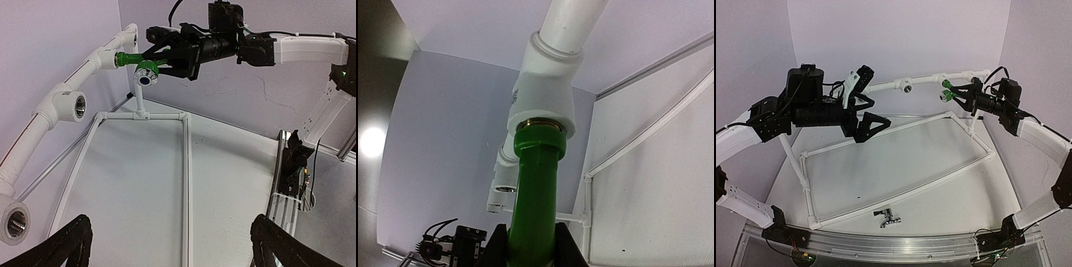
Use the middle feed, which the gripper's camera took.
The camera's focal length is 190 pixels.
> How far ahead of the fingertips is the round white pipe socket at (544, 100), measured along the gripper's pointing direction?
About 3.1 cm.
